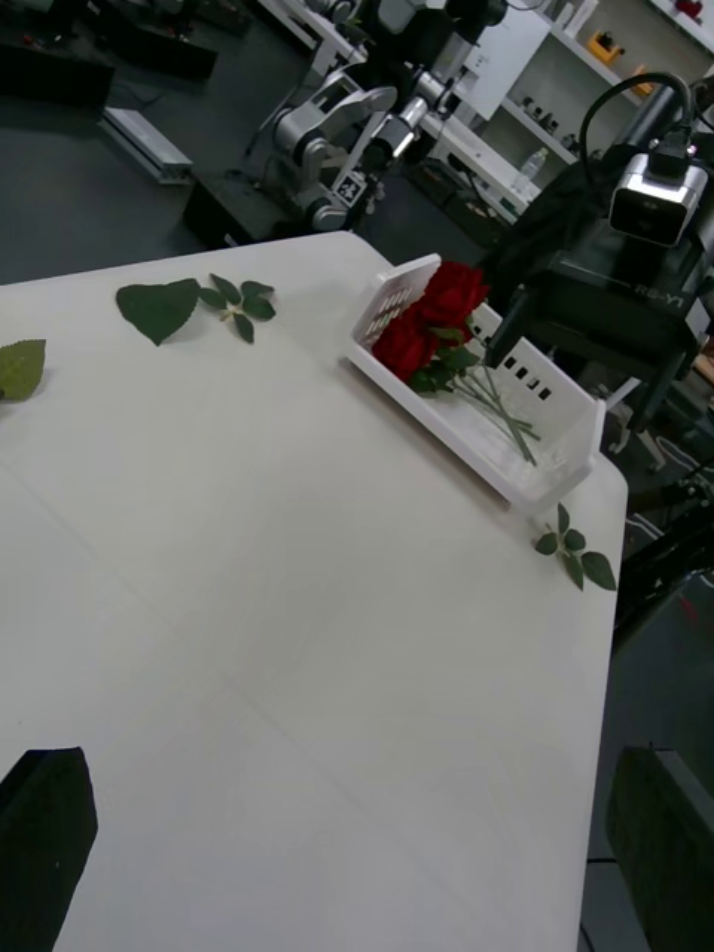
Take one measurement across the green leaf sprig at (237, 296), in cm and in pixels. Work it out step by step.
Real span ≈ 8.9 cm
Edge pixels: (211, 275), (266, 320)
Span in the image = √((266 − 211)² + (320 − 275)²) = 71 px
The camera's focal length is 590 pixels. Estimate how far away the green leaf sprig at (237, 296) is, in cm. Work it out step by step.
Depth = focal length × real span / span in the image = 590 × 8.9 / 71 = 74.0 cm
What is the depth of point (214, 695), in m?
0.40
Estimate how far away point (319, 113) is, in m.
2.00
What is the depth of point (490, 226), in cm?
470.8
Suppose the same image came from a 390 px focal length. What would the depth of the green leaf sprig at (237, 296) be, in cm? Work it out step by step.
Depth = focal length × real span / span in the image = 390 × 8.9 / 71 = 48.9 cm
